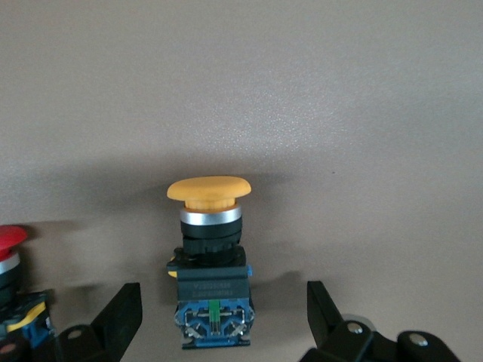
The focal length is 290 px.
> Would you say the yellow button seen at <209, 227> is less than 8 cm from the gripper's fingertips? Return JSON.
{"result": true}
